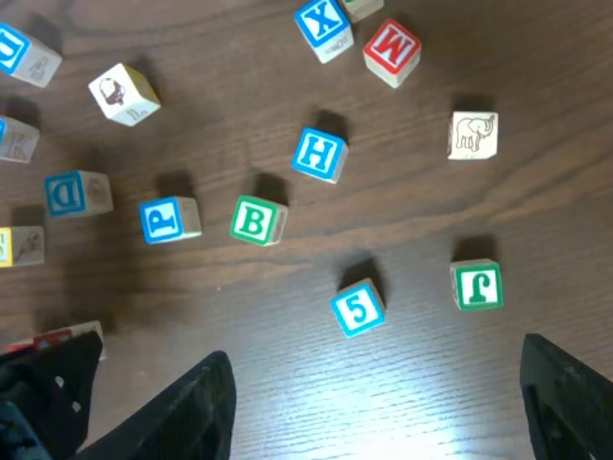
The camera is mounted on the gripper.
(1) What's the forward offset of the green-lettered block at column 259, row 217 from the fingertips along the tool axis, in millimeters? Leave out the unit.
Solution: 199
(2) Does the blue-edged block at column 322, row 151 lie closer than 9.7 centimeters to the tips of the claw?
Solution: no
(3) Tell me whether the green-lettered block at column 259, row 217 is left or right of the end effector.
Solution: left
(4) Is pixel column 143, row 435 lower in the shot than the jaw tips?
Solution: yes
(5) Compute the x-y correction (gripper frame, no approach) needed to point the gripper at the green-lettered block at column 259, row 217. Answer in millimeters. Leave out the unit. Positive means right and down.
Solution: (-76, 45)
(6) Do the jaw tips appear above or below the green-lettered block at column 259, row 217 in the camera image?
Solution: below
